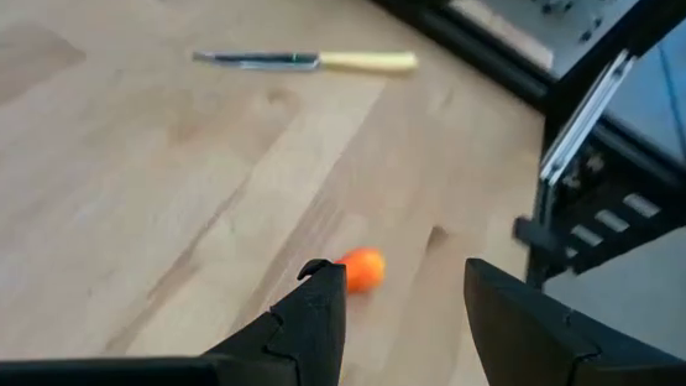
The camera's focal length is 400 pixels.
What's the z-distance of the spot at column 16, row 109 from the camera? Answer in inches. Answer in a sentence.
The camera is separated from the spot at column 16, row 109 by 10.0 inches.
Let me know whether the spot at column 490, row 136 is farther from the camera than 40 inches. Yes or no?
No
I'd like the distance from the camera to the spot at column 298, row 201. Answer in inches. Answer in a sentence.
Seen from the camera, the spot at column 298, row 201 lies at a depth of 11.3 inches.
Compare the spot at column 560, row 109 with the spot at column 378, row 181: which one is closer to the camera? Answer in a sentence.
Of the spot at column 560, row 109 and the spot at column 378, row 181, nearest the camera position is the spot at column 378, row 181.
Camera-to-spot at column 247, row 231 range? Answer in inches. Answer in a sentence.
By my estimate, the spot at column 247, row 231 is 10.3 inches from the camera.
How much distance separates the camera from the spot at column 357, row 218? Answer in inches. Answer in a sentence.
The spot at column 357, row 218 sits 11.7 inches from the camera.
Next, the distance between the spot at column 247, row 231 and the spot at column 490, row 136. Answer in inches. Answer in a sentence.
The distance from the spot at column 247, row 231 to the spot at column 490, row 136 is 11.0 inches.
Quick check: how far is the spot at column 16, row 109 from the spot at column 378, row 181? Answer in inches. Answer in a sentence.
The actual distance between the spot at column 16, row 109 and the spot at column 378, row 181 is close to 9.5 inches.
